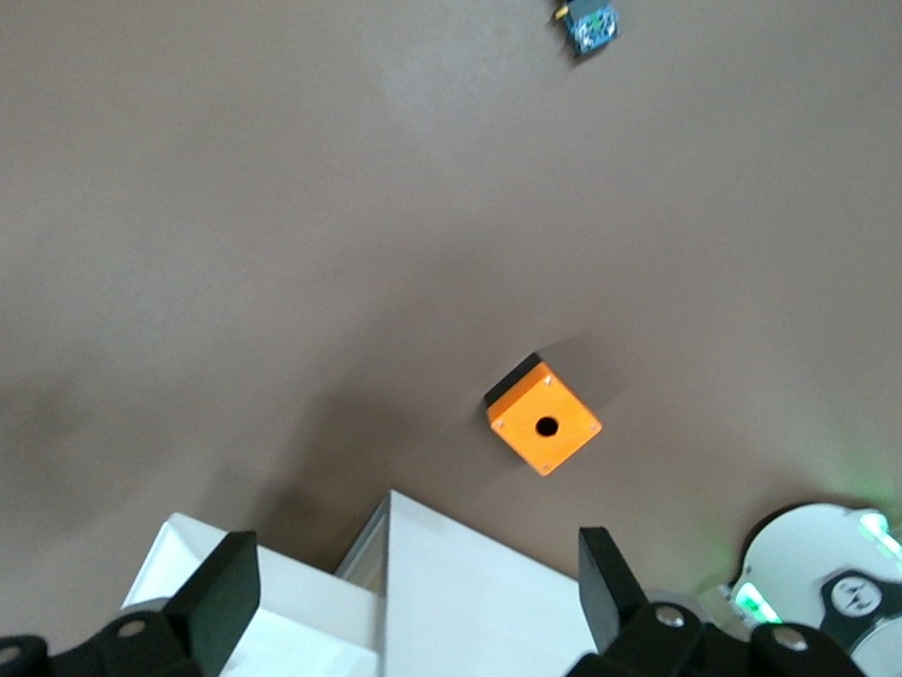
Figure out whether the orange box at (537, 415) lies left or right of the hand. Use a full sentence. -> Horizontally, the orange box at (537, 415) is offset from the gripper to the right.
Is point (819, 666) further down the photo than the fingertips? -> Yes.
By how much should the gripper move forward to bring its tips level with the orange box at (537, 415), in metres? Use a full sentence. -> Depth-wise, along the approach, the orange box at (537, 415) lies in front of the fingers by 0.326 m.
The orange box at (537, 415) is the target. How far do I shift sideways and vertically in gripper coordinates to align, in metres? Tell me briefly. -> You'd move 0.089 m right and 0.046 m down.
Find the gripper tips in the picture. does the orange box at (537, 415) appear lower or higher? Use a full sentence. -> The orange box at (537, 415) is higher in the picture.
